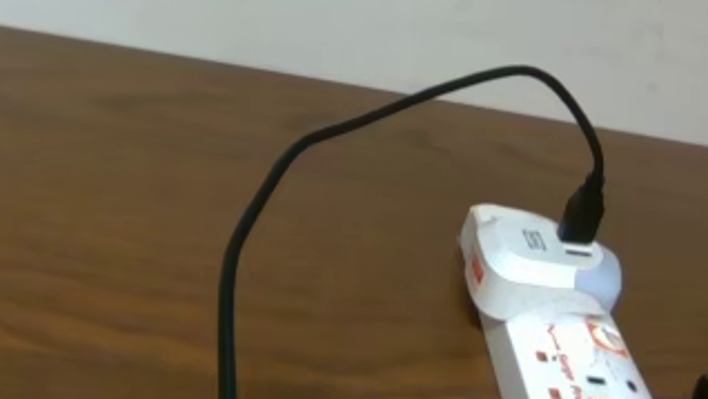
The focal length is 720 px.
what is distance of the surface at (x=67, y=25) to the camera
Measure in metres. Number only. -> 0.590
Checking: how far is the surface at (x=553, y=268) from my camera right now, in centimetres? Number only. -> 35.0
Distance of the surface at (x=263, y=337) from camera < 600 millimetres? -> Yep.
